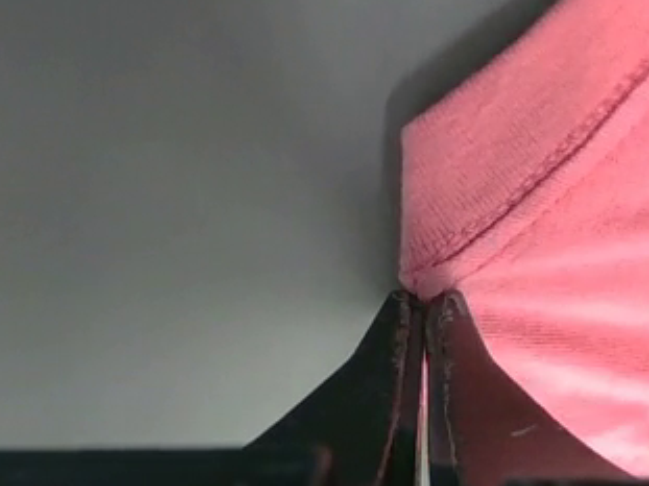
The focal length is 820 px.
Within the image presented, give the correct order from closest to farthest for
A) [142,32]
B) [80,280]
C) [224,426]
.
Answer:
[142,32], [80,280], [224,426]

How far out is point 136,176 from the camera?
5.09 inches

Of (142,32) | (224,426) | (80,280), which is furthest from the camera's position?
(224,426)

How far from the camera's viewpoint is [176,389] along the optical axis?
15.7 cm

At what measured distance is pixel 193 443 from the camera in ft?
0.547

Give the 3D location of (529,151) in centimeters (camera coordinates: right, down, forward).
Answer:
(3.4, -1.5, 13.2)

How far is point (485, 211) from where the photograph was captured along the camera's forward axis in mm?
138

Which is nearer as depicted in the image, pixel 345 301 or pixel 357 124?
pixel 357 124

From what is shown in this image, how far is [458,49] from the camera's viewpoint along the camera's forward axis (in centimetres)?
12.2

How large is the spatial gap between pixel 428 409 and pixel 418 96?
0.179 ft

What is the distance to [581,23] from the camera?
0.122 m

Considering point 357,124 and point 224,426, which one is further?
point 224,426

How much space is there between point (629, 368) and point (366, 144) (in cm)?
7.5

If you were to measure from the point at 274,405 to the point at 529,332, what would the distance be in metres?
0.052

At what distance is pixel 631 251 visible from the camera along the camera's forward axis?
0.143 metres

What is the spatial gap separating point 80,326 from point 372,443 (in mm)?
79

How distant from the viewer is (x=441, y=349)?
0.363 ft

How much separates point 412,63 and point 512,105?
19 millimetres

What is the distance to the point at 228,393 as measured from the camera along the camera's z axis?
0.159m

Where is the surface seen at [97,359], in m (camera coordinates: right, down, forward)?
(-0.039, 0.020, 0.150)

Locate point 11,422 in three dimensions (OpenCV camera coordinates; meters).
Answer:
(-0.056, 0.032, 0.156)

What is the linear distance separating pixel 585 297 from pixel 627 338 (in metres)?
0.015

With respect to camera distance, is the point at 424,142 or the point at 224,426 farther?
the point at 224,426
